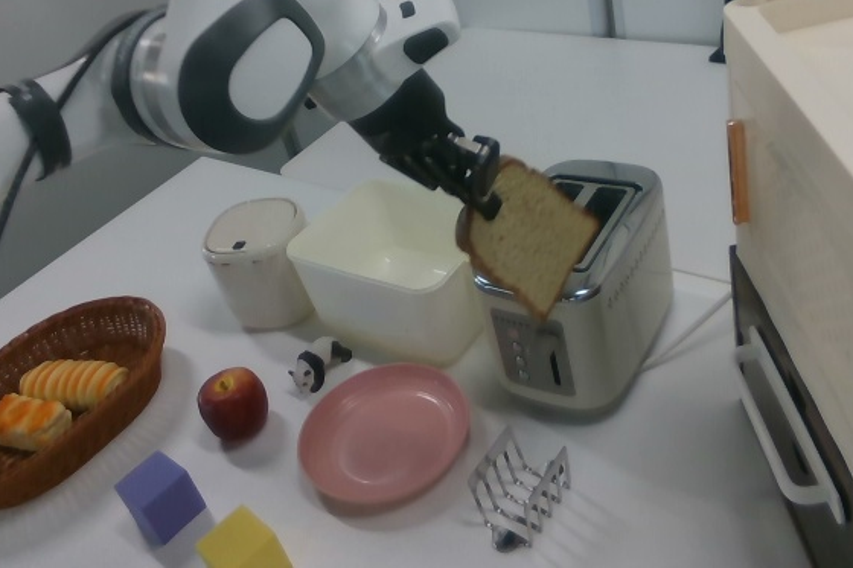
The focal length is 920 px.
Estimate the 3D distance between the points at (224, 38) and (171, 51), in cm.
3.7
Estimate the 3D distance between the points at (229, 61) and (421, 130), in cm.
18.8
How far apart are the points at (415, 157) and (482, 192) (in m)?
0.064
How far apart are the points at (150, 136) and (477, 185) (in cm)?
26.7
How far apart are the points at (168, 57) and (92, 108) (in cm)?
9.7
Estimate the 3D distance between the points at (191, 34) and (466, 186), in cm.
28.6
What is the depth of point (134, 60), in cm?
62.5
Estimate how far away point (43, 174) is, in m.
0.633
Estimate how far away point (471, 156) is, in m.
0.748
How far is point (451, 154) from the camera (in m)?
0.748
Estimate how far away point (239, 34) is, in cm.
58.7
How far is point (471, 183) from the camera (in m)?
0.791
